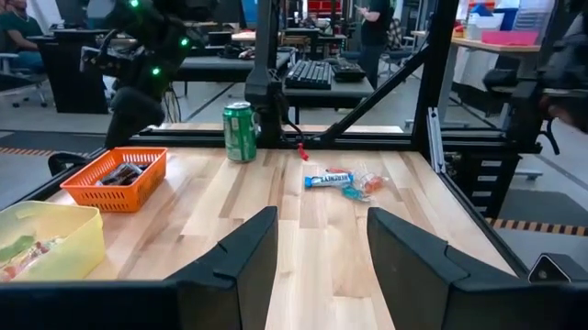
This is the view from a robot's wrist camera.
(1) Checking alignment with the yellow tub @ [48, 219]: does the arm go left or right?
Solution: left
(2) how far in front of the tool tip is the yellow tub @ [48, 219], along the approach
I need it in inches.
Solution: around 9.8 in
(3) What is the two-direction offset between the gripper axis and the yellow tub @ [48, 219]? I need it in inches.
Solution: 13.6 in to the left, 5.7 in down
